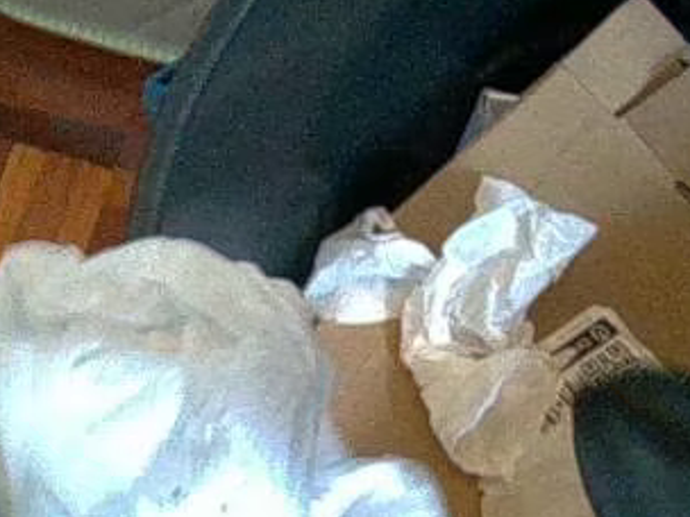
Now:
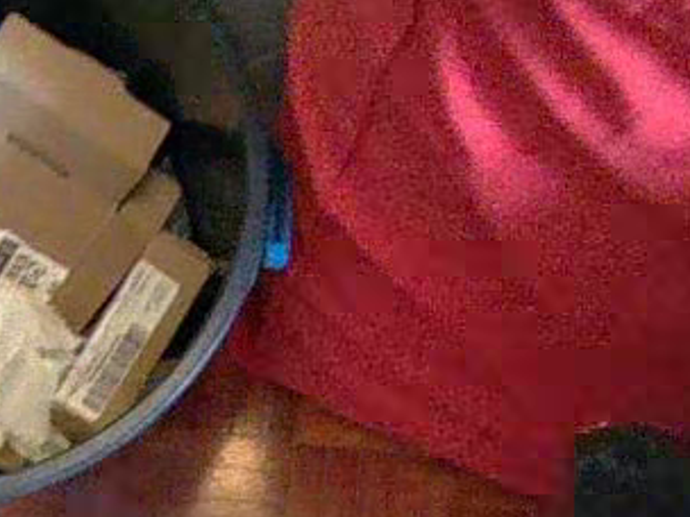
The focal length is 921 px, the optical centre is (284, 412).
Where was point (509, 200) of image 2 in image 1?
out of view
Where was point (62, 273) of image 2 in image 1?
out of view
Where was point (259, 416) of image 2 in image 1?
out of view
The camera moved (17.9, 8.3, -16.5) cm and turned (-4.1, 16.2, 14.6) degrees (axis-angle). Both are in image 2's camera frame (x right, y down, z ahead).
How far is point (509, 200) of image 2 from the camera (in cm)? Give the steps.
Same point in image 1: out of view, so can't triangulate
Estimated depth ≈ 33.8 cm
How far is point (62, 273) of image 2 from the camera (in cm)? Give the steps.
Same point in image 1: out of view, so can't triangulate
Estimated depth ≈ 52.2 cm
